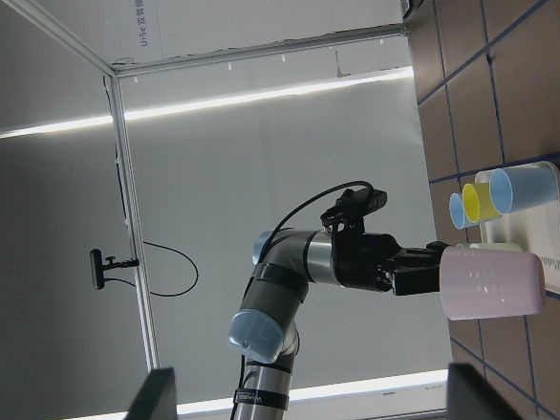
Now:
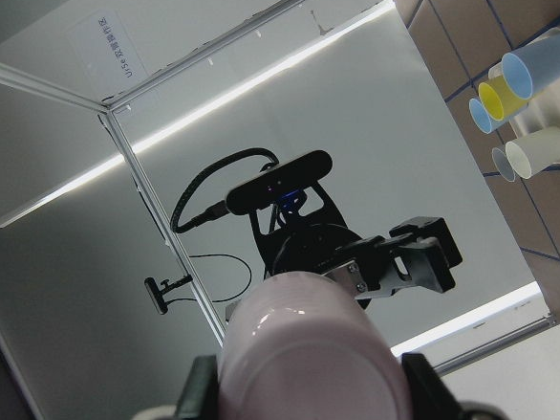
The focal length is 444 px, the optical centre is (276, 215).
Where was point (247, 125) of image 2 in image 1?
[239, 133]
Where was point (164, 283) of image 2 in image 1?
[109, 259]
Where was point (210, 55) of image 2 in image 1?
[231, 61]
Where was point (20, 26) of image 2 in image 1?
out of view
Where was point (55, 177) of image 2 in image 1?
[34, 115]
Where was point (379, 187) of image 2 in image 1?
hidden
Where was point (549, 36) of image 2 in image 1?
[538, 167]
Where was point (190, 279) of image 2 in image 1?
[136, 264]
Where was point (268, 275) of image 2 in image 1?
moved
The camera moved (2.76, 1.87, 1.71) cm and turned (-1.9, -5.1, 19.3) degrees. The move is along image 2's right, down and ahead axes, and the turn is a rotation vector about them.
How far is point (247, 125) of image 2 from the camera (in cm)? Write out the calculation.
Same point in image 1: (239, 133)
Lens distortion: small
Corrected for the turn = (239, 133) rotated by (1.9, 5.1, -19.3) degrees = (250, 129)
Disparity in y = 129 - 125 = 4 px, too small to triangulate
Depth ≈ 259.2 cm
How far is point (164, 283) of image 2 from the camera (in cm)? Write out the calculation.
Same point in image 1: (109, 259)
Lens distortion: small
Corrected for the turn = (109, 259) rotated by (1.9, 5.1, -19.3) degrees = (173, 288)
Disparity in x = 173 - 164 = 9 px, too small to triangulate
Depth ≈ 142.1 cm
